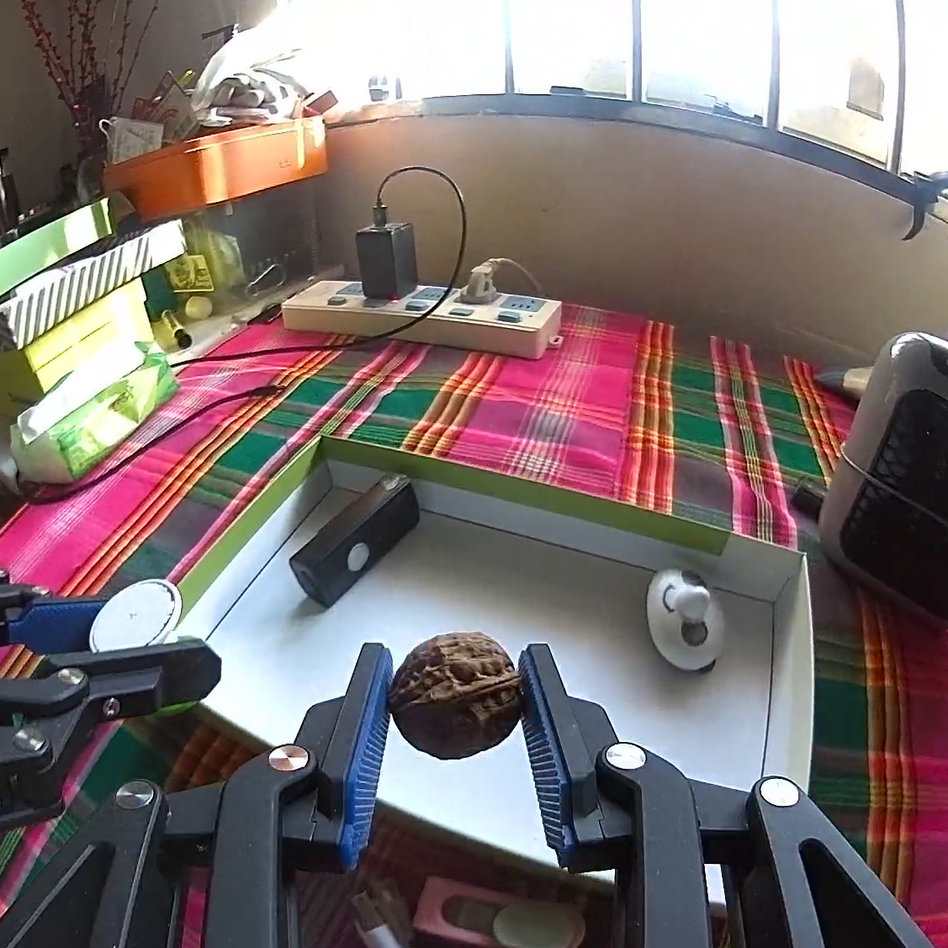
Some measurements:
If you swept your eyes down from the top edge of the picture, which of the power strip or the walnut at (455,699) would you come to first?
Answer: the power strip
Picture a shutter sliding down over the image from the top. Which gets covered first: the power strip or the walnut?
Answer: the power strip
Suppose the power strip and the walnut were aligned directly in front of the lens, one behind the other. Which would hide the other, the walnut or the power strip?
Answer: the walnut
